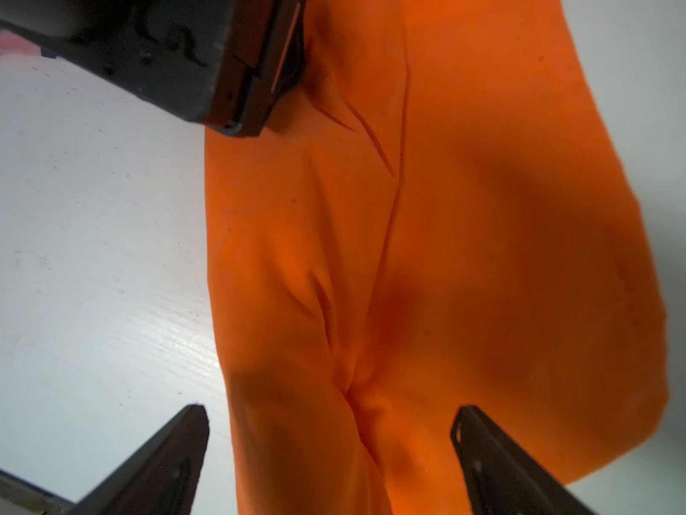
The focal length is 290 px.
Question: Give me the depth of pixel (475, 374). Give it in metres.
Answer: 0.180 metres

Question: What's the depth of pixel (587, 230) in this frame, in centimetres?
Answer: 19.3 centimetres

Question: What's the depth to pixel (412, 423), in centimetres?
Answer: 17.2 centimetres

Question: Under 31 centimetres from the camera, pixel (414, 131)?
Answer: Yes

